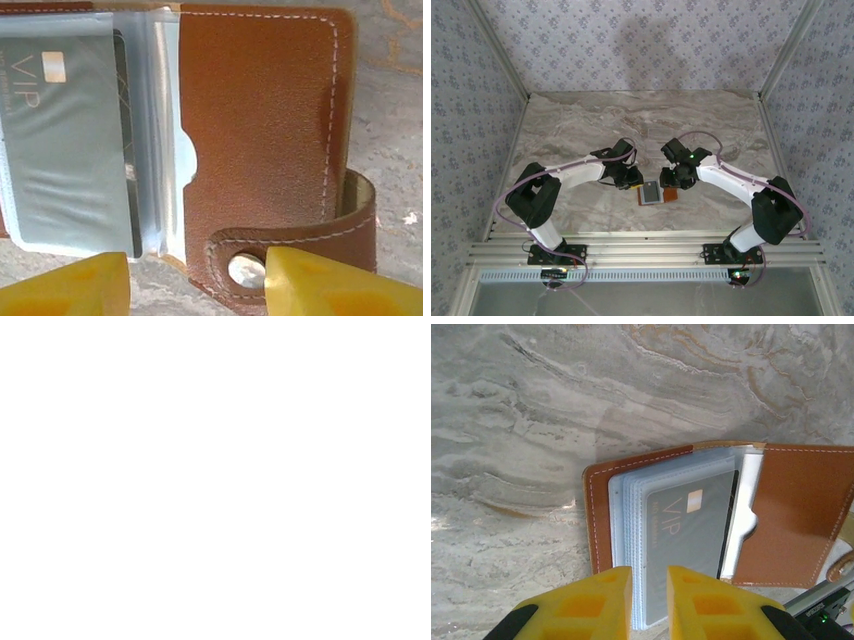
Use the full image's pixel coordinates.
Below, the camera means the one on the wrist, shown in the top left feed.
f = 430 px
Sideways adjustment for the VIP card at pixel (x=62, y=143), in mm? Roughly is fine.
left 50
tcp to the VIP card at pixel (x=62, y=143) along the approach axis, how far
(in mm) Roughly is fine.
70
